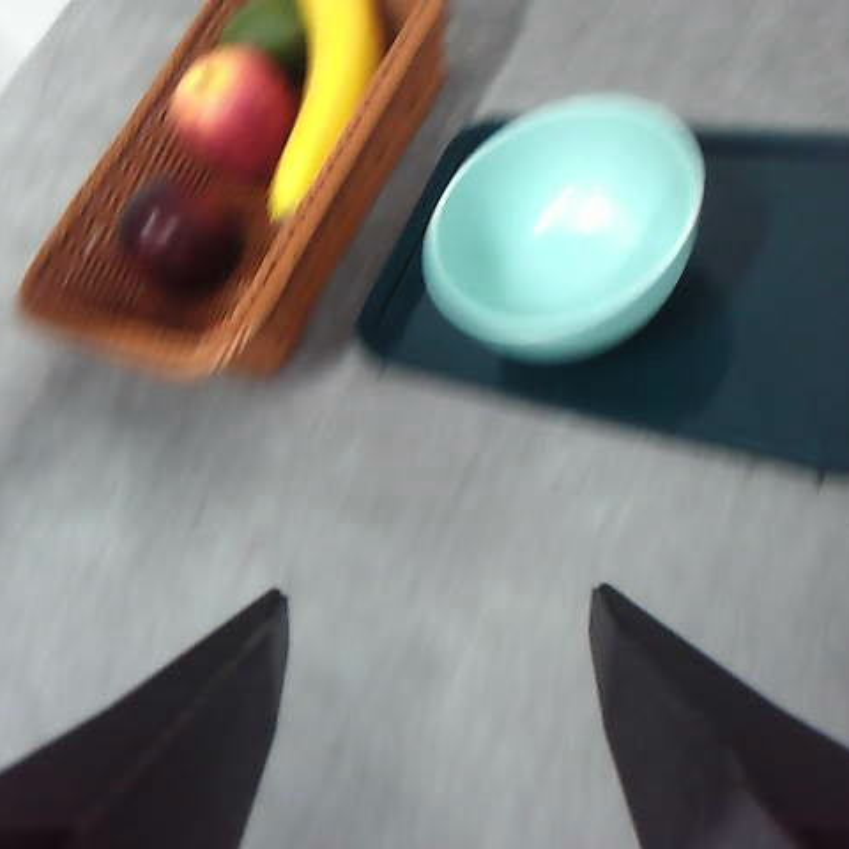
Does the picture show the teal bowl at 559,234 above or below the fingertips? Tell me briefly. In the picture, the teal bowl at 559,234 is above the fingertips.
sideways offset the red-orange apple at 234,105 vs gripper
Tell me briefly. 12 centimeters left, approximately.
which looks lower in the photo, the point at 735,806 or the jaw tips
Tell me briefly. In the photo, the point at 735,806 appears lower than the jaw tips.
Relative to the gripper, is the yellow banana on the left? yes
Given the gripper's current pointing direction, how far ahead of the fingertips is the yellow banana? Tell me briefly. The yellow banana: 43 centimeters.
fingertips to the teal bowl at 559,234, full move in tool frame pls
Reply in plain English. 6 centimeters right, 2 centimeters up and 30 centimeters forward to reach the teal bowl.
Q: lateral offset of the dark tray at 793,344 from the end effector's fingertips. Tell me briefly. From here, 15 centimeters right.
